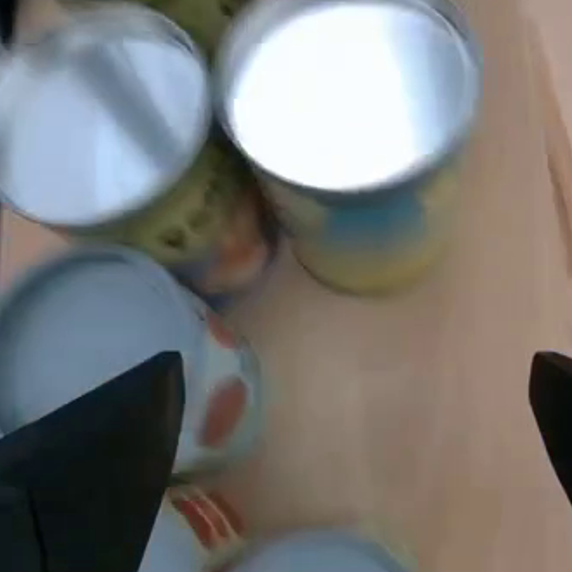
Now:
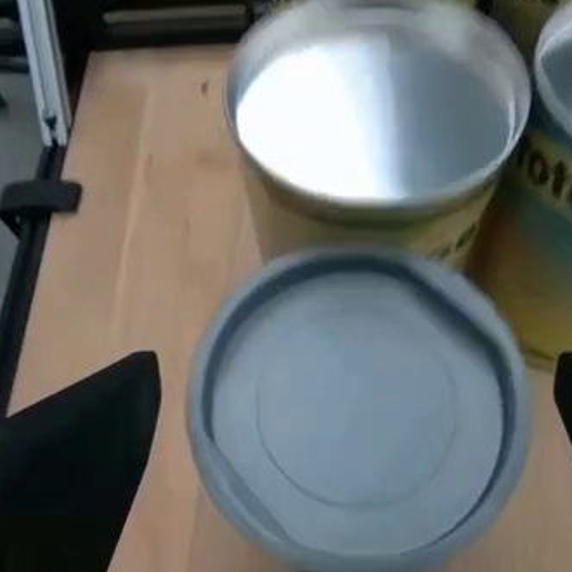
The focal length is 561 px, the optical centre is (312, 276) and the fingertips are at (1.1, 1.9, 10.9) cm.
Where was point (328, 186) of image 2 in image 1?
[59, 211]
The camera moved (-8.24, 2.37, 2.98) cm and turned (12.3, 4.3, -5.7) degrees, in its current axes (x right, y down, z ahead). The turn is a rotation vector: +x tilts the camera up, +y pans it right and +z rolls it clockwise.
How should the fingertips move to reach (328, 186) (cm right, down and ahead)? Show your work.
Same point in image 1: (59, 211)
Lens distortion: small
With the camera's turn undone = (59, 211) rotated by (-12.3, -4.3, 5.7) degrees = (10, 304)
Disparity in x = 10 - 328 = -318 px
Pixels from centre = 10 - 312 = -302 px
Depth = (focal length * move right - pixels from centre * move ahead) / disparity = (561 * (-8.24) - (-302) * 2.98) / (-318) = (-4622.64 - (-899.96)) / (-318) = -3722.68 / (-318) = 11.7 cm
Right of the camera = (x - centre x) * depth / focal length = (328 - 312) * 11.7 / 561 = 0.3 cm
Down from the camera = (y - centre y) * depth / focal length = (186 - 276) * 11.7 / 561 = -1.9 cm
Offset = (right, down, depth) - fingertips = (0.3, -1.9, 11.7) - (1.1, 1.9, 10.9) = (-0.8, -3.8, 0.8) cm
Would closing now pinch that exact spot? no
